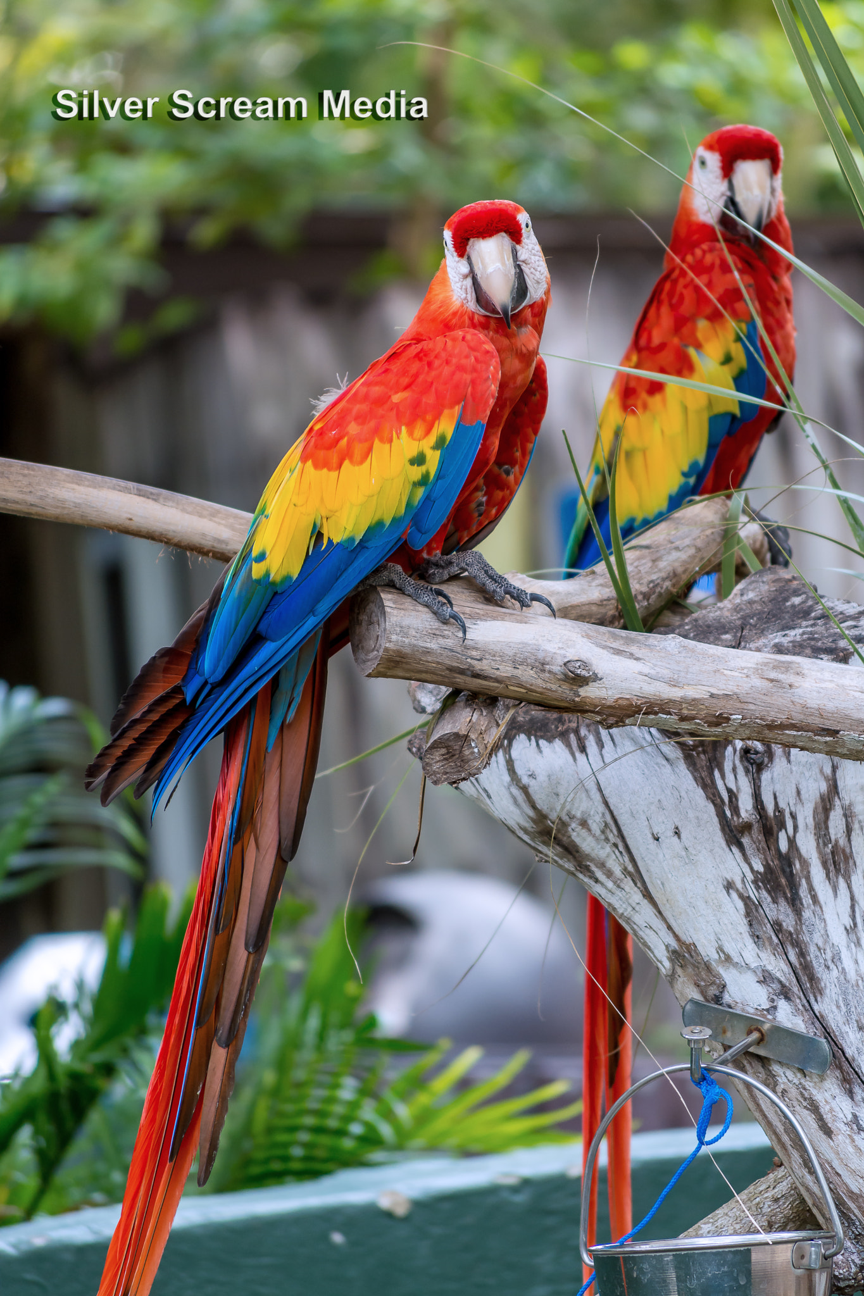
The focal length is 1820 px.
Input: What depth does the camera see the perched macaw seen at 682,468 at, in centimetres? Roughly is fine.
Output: Estimated at 137 cm.
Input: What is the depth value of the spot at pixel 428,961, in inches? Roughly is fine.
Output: 76 in or so.
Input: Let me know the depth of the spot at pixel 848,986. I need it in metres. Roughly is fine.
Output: The depth is 0.93 m.
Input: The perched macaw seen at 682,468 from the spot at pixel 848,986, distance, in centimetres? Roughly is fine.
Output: 54 cm or so.
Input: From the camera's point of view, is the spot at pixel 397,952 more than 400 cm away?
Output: no
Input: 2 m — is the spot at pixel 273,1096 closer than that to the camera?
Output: yes
